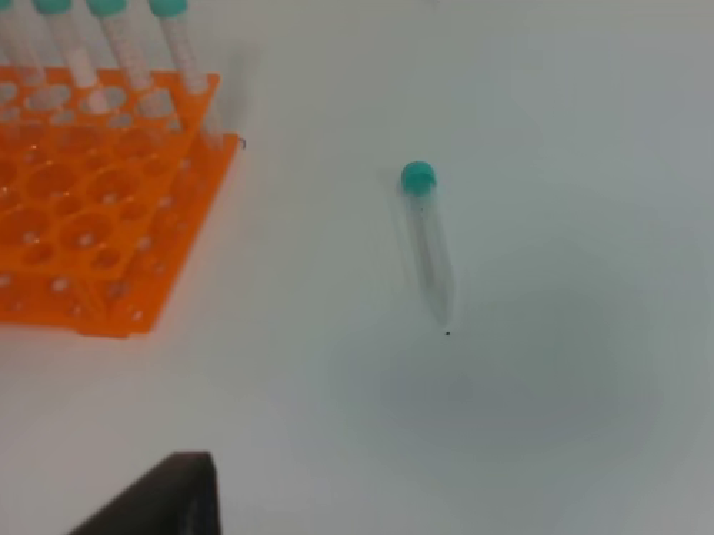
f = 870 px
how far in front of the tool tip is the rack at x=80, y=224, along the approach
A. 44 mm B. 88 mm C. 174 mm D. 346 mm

D. 346 mm

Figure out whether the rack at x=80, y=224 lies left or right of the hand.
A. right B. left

B. left

